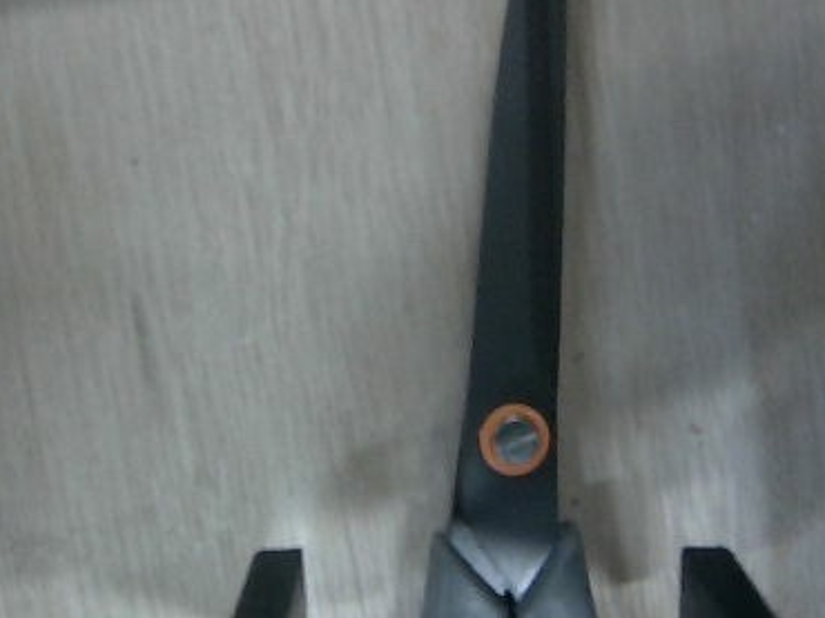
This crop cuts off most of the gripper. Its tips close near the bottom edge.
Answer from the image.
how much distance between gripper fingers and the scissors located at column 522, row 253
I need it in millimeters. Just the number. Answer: 59
